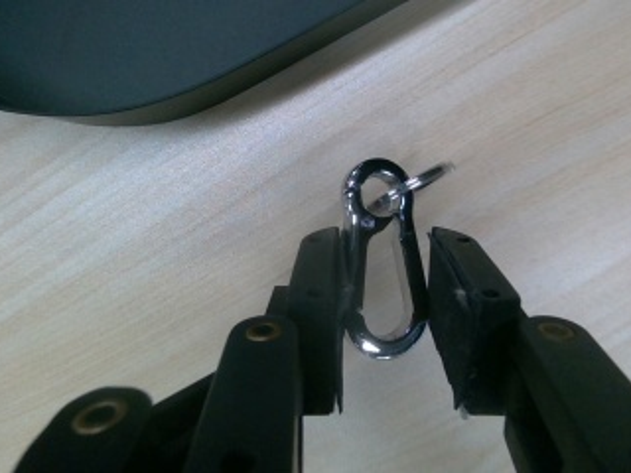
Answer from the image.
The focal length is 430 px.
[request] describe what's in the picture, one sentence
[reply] A black two-fingered gripper is positioned around a shiny silver carabiner with a small ring on it, over a light wood-grain surface with part of a dark rounded object at the top left.
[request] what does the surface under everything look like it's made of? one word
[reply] Wood
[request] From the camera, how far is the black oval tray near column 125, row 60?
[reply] 131 millimetres
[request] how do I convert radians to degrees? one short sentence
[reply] Multiply the radians by 180 and divide by pi.
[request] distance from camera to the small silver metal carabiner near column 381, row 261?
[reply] 133 millimetres
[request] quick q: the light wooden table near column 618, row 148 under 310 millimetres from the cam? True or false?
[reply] true
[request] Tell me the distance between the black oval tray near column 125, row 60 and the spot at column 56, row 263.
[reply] 67 millimetres
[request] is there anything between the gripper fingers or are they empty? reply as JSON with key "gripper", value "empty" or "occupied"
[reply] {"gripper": "occupied"}
